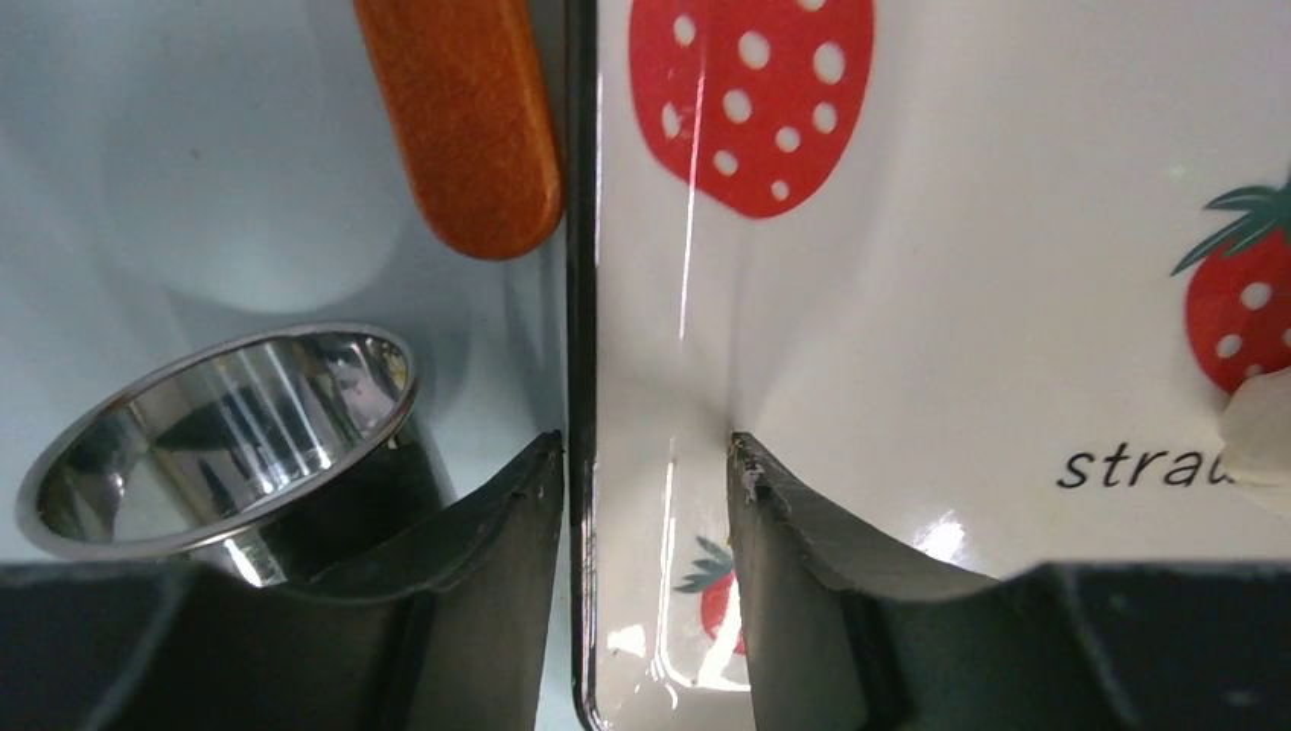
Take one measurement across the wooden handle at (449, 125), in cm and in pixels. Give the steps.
True span ≈ 2.5 cm
Endpoints: (396, 138), (546, 103)
Span in pixels = √((546 − 396)² + (138 − 103)²) = 154 px
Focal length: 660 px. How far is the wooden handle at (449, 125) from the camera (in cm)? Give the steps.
Distance from the camera = focal length × true span / span in pixels = 660 × 2.5 / 154 = 10.7 cm
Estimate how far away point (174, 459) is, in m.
0.11
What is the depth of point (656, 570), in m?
0.17
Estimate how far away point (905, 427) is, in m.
0.15
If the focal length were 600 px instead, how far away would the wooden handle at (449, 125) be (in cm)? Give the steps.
Distance from the camera = focal length × true span / span in pixels = 600 × 2.5 / 154 = 9.7 cm
